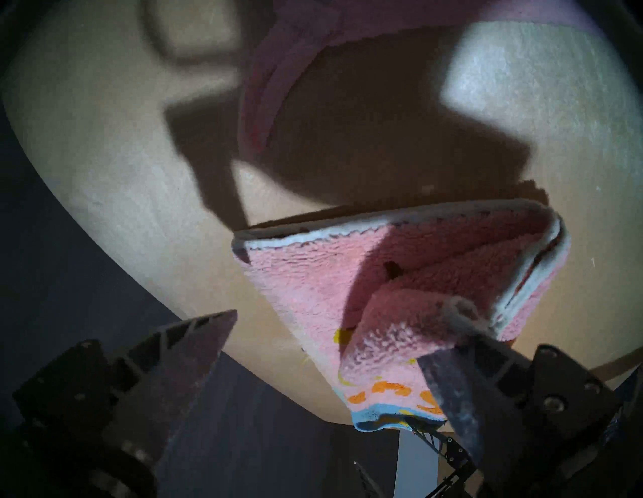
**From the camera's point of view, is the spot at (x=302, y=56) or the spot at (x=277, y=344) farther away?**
The more distant is the spot at (x=277, y=344).

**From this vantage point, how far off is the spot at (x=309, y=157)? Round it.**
I'd estimate 10 centimeters.

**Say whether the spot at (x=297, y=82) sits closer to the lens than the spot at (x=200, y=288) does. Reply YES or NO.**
YES

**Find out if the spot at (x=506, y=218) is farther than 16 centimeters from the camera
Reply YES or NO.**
NO

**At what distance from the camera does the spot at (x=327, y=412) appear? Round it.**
Maybe 47 centimeters.

